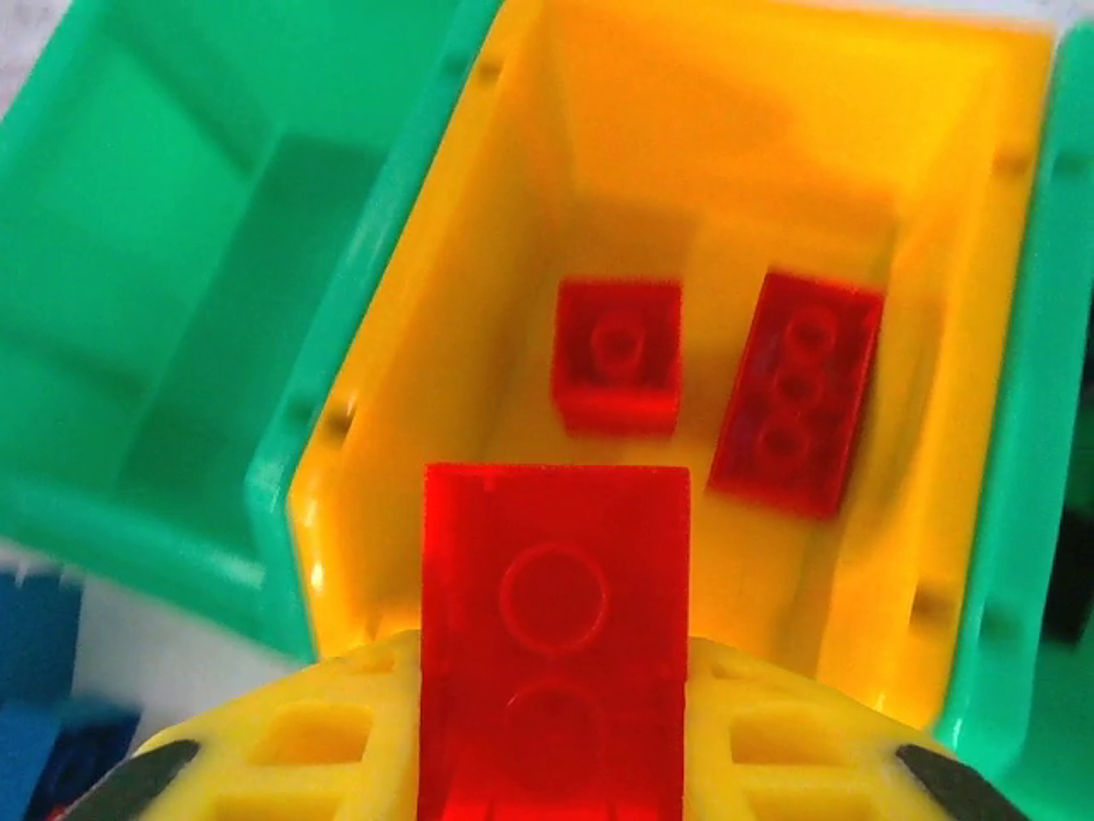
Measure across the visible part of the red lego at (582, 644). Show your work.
Real size ≈ 2.8 cm
Edge pixels: (423, 641), (686, 647)
Apparent size = √((686 − 423)² + (647 − 641)²) = 263 px
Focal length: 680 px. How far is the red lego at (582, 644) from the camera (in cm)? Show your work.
Depth = focal length × real size ÷ apparent size = 680 × 2.8 ÷ 263 = 7.2 cm
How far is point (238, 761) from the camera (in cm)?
6.1
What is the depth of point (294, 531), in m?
0.138
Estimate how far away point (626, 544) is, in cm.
7.7
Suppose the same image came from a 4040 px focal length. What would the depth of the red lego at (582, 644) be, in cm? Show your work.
Depth = focal length × real size ÷ apparent size = 4040 × 2.8 ÷ 263 = 43.0 cm
